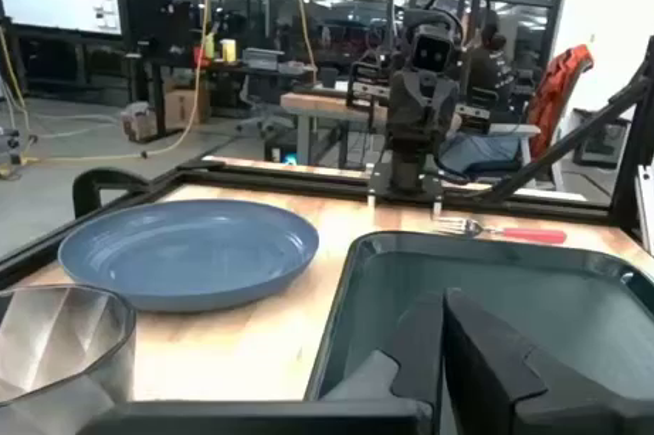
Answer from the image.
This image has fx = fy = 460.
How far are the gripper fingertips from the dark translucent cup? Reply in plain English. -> approx 22.3 cm
